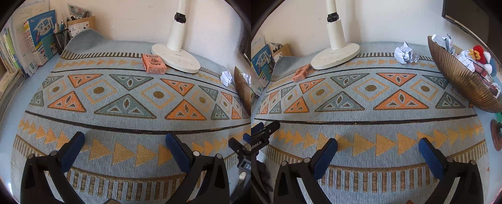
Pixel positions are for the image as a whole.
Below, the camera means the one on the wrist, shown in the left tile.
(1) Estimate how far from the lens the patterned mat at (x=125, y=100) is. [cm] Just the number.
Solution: 14.5
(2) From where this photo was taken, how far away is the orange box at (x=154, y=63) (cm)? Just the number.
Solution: 17.3
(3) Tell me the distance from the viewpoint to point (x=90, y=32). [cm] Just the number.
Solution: 21.6
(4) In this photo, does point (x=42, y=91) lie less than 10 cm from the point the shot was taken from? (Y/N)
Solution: N.
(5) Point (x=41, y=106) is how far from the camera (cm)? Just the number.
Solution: 13.8
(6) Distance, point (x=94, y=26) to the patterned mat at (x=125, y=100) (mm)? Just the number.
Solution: 295
